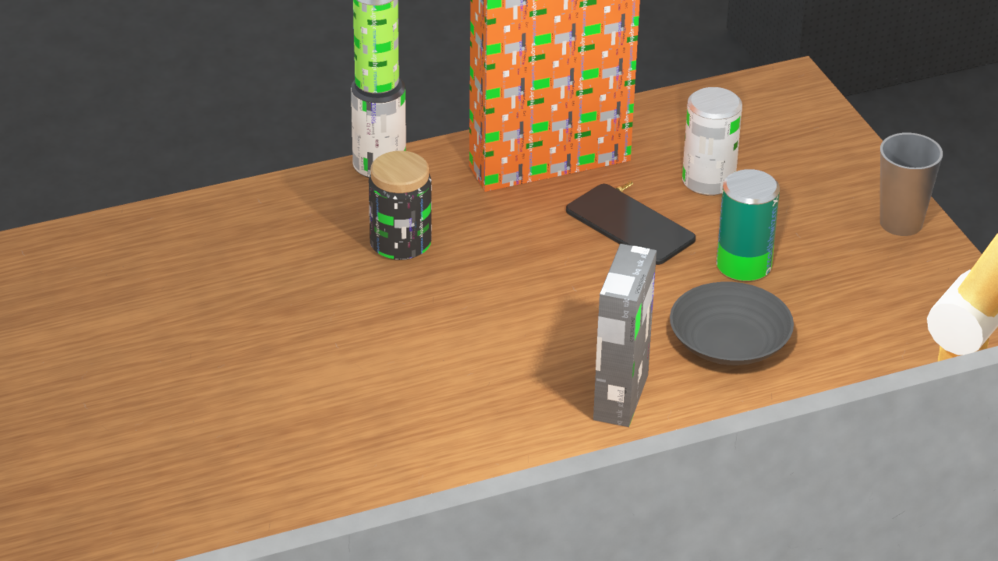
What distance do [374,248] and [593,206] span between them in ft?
0.911

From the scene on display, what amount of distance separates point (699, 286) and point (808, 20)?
68.88 inches

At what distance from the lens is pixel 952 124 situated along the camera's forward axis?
4713 millimetres

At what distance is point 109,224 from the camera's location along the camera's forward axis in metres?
3.104

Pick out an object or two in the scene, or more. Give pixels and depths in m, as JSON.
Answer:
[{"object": "cup", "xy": [907, 181], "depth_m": 3.047}, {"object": "can", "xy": [376, 125], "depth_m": 3.127}]

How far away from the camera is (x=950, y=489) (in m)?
2.275

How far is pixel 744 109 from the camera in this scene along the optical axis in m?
3.313

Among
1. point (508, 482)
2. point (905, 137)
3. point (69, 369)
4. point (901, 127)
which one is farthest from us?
point (901, 127)

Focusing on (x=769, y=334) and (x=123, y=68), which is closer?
(x=769, y=334)

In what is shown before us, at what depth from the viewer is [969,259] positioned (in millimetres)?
3075

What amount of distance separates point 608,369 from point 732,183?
323mm

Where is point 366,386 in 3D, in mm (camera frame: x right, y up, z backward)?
(-149, -119, -2878)

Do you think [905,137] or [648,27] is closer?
[905,137]

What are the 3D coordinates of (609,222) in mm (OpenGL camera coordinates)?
(133, 70, -3108)

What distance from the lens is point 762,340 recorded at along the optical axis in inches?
115.92

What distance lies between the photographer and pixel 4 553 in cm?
266.5

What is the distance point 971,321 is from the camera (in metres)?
2.669

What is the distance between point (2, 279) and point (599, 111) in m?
0.748
